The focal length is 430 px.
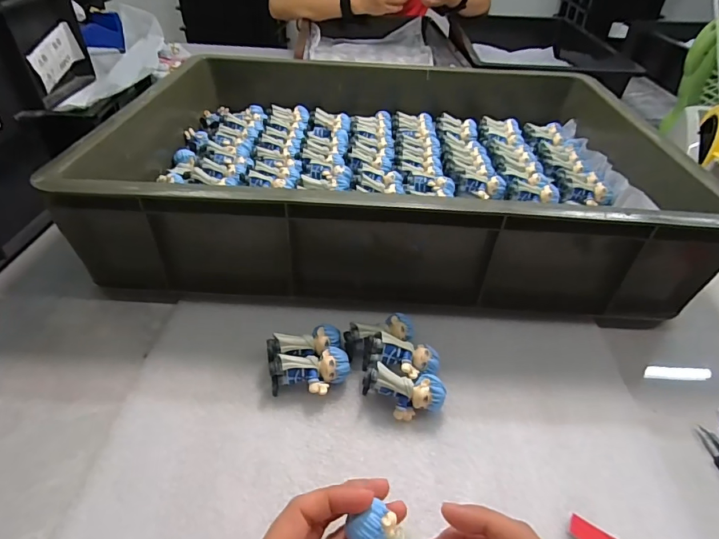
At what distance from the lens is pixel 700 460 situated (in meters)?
0.321

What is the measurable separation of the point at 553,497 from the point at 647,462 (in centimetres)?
8.4

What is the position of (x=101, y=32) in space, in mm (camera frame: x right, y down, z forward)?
(-513, -472, 867)

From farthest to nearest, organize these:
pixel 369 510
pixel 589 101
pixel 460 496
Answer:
1. pixel 589 101
2. pixel 460 496
3. pixel 369 510

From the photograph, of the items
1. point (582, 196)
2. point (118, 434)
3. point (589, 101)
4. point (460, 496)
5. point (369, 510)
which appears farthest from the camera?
point (589, 101)

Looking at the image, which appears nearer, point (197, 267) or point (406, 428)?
point (406, 428)

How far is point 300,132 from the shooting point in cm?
61.5

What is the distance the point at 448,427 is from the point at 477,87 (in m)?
0.571

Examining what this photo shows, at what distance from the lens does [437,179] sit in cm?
52.6

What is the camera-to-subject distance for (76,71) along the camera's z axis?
0.502 meters

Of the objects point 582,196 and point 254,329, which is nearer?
point 254,329

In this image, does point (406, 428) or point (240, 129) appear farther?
point (240, 129)

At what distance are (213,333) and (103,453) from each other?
0.120m

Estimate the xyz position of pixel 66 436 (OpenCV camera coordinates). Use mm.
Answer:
(-220, 125, 327)

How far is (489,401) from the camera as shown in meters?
0.356

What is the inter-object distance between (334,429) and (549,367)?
7.75 inches

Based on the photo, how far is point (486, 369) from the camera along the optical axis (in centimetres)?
38.0

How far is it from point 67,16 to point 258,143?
0.783 ft

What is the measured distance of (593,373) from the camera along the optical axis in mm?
375

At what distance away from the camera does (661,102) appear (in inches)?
36.33

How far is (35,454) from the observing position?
315 mm

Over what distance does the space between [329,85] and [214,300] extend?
0.453 m

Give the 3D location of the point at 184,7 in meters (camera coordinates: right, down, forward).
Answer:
(-0.777, -1.162, 1.926)
